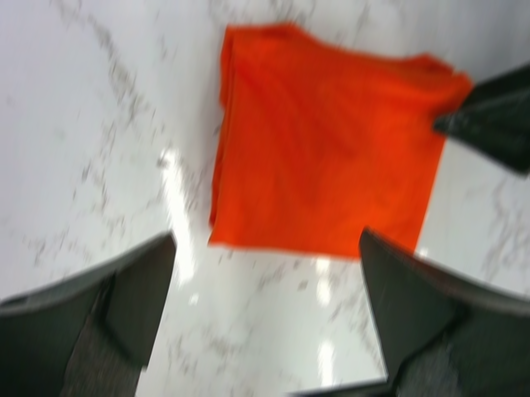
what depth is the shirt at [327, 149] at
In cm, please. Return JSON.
{"answer_cm": 29.4}
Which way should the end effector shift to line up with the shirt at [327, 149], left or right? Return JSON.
{"answer": "right"}
